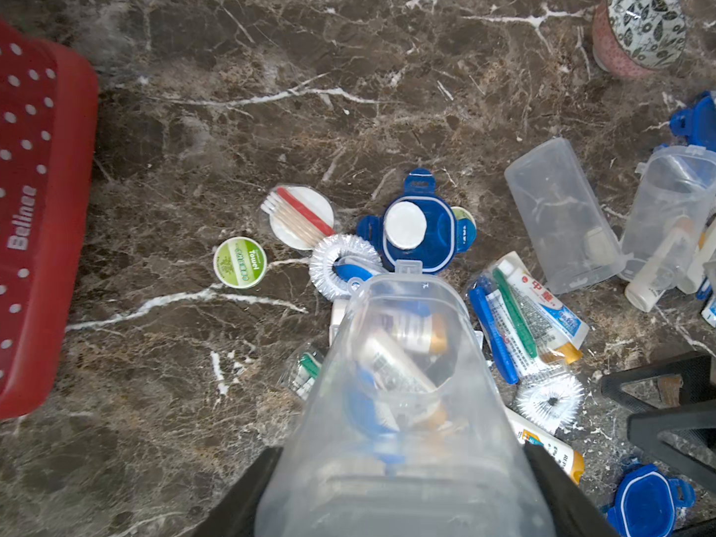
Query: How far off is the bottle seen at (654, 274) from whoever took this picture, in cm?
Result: 35.5 cm.
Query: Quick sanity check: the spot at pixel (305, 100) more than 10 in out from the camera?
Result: Yes.
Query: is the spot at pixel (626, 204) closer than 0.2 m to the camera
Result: No.
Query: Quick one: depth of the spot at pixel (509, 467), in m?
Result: 0.067 m.
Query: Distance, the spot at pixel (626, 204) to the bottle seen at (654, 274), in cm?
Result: 9.4 cm.
